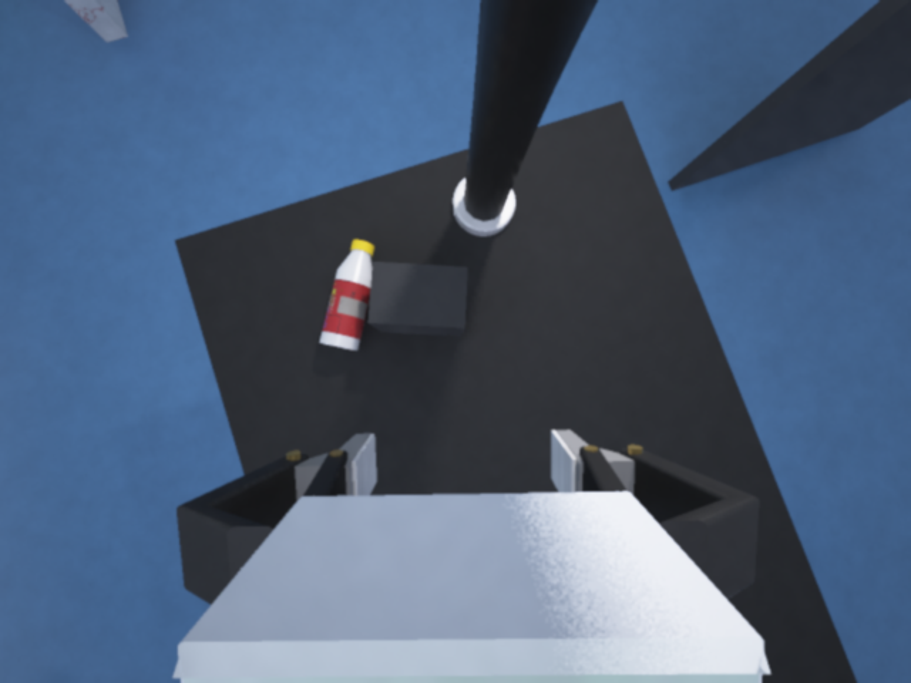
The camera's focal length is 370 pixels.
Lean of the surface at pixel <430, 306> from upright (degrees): 90
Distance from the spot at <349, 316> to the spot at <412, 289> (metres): 0.10
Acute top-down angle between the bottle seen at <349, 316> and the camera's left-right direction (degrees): 78
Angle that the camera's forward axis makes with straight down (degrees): 5
